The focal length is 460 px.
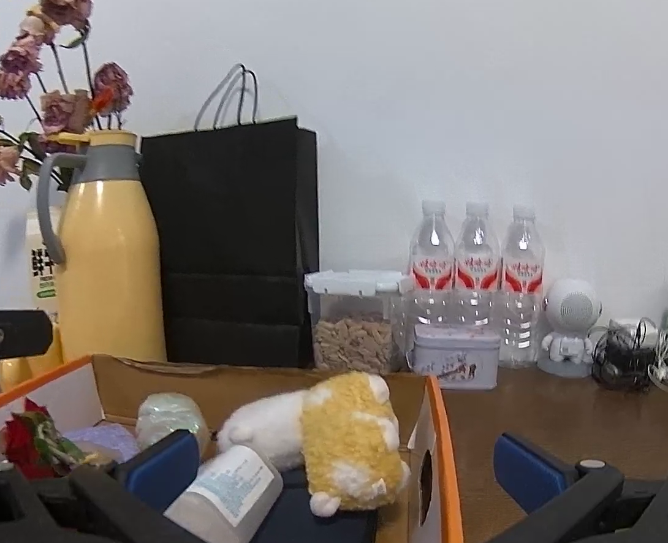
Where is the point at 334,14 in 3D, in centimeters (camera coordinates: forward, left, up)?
(62.4, 0.2, 39.9)

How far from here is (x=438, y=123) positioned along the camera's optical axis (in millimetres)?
617

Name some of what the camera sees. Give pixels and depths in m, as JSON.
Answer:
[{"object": "red flower", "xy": [25, 436], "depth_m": 0.205}, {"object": "white bottle", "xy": [230, 497], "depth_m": 0.197}, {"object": "pale green packet", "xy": [169, 414], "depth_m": 0.304}]

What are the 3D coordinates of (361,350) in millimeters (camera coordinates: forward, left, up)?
(528, -32, -92)

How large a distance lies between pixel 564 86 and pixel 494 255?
285 mm

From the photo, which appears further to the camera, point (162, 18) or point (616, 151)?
point (162, 18)

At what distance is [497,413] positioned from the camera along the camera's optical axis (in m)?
0.439

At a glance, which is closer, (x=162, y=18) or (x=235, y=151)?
(x=235, y=151)

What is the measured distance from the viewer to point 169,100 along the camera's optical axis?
2.258 ft

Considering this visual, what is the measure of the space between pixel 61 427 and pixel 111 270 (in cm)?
19.4

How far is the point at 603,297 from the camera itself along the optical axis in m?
0.593

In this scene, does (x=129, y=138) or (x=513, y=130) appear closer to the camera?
(x=129, y=138)

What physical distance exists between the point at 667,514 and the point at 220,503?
0.616ft

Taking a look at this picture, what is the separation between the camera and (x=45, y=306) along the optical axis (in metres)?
0.567

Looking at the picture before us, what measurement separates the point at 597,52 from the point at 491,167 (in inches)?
10.51

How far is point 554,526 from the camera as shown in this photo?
0.195 feet

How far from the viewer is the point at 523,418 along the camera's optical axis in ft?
1.393

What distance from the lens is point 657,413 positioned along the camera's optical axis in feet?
1.330
